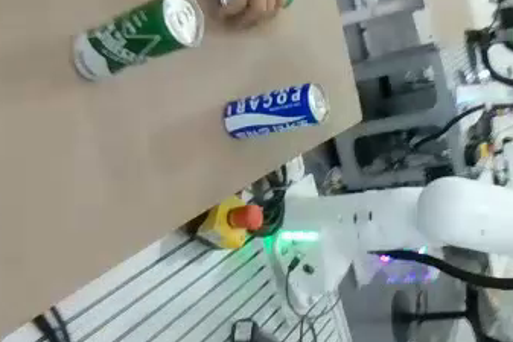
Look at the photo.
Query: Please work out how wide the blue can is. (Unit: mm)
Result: 50
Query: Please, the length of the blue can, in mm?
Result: 138
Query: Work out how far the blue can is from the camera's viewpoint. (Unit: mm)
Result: 672
